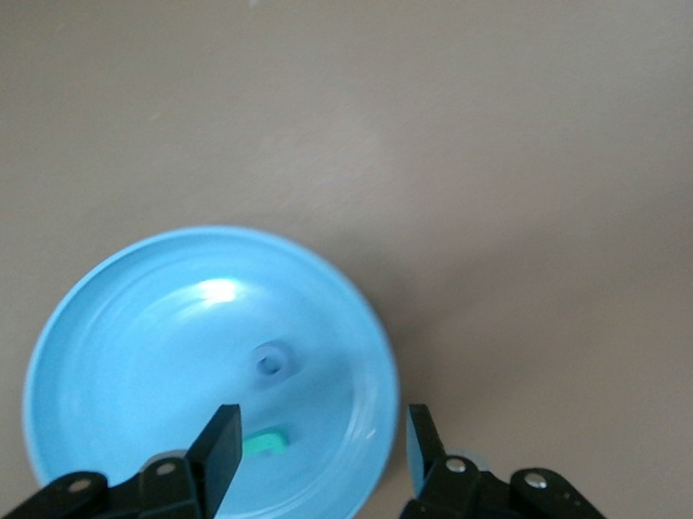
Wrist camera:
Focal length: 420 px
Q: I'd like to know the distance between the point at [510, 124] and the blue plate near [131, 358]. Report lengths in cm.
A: 26.6 centimeters
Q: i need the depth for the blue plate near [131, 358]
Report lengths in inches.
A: 9.4 inches
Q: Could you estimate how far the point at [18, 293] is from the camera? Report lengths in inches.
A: 9.4 inches
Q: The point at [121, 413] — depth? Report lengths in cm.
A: 24.0 centimeters
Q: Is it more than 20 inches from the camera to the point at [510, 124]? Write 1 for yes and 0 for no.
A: 0
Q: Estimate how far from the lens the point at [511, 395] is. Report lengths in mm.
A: 265 millimeters
